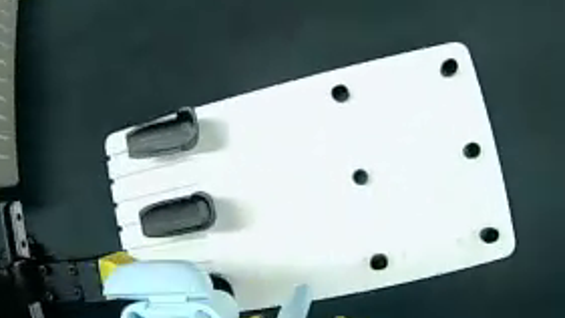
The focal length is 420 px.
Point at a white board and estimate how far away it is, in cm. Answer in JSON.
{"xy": [326, 180], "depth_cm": 29.8}
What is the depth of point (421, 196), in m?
0.29
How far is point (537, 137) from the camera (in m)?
0.28
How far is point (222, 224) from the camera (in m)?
0.31
